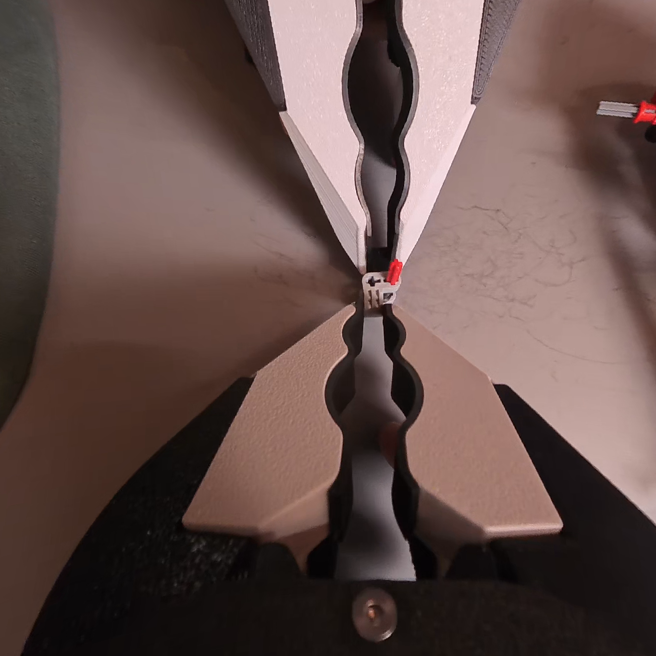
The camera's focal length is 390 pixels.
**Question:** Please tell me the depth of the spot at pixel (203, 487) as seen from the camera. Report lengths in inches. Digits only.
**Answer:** 2.8

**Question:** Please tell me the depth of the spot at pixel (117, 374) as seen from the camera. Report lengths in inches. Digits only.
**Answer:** 6.5

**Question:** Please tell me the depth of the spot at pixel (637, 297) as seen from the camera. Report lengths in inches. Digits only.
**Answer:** 6.1

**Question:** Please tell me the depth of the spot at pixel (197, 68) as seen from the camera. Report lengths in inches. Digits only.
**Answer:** 8.1

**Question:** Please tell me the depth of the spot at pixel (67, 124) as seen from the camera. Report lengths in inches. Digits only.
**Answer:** 7.9

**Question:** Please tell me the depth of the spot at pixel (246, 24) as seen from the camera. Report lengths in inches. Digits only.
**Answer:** 4.6

